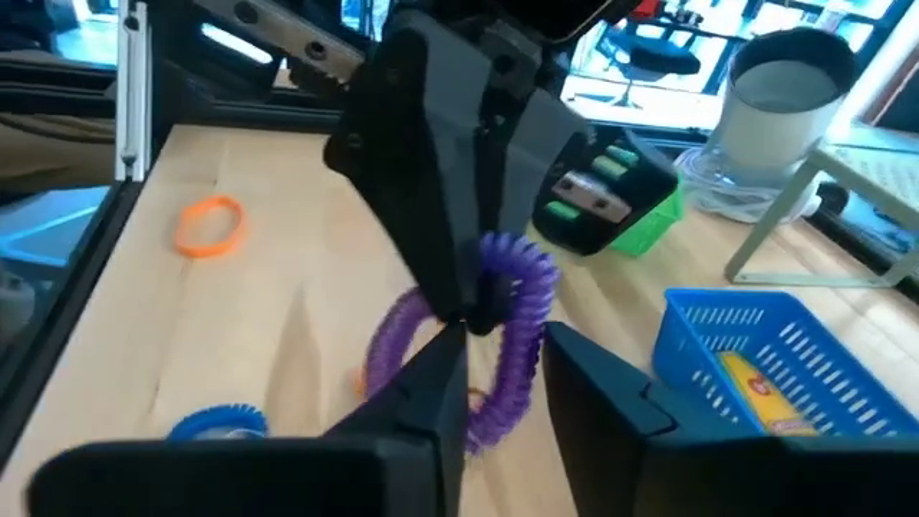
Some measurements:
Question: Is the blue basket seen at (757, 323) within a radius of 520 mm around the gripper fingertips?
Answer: Yes

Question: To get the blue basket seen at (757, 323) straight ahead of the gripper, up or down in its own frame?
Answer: Down

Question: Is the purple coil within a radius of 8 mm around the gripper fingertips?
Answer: No

